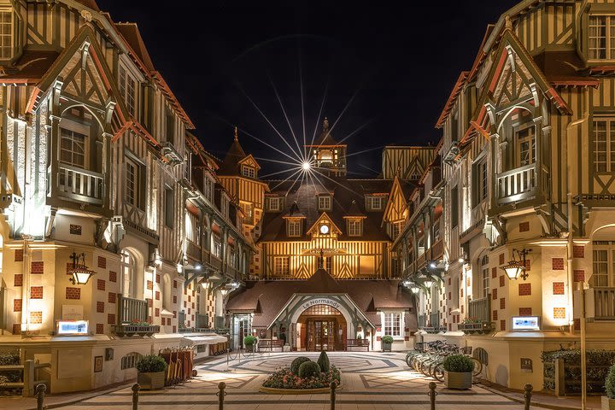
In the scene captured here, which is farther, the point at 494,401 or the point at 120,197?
the point at 120,197

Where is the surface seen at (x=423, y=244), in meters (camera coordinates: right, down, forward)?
(6.16, 2.11, 38.22)

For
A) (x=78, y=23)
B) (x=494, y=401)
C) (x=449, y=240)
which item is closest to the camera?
(x=494, y=401)

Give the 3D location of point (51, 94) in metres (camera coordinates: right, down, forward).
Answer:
(-6.53, -2.82, 18.34)

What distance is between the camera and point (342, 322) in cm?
4638

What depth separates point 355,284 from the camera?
4972 centimetres

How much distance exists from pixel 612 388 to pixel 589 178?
690 cm

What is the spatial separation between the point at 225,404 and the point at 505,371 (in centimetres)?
769

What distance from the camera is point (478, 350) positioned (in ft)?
72.2

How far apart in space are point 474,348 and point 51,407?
41.9ft

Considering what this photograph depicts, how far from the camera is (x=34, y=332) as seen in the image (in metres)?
18.0

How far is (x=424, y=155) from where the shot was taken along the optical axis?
62.2 m

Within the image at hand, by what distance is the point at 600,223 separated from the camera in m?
18.4

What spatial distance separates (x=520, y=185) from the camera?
61.7ft

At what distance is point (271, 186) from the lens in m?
63.5

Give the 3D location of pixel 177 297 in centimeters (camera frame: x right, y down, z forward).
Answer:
(-524, 373, 2891)

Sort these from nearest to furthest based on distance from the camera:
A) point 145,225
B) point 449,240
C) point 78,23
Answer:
point 78,23 < point 145,225 < point 449,240

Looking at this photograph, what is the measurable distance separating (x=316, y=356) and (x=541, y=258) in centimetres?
1974

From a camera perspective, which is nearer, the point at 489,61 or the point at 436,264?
the point at 489,61

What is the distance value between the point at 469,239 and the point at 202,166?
1577 cm

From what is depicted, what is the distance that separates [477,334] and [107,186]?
38.3ft

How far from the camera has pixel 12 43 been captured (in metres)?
18.9

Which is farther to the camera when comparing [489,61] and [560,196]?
[489,61]
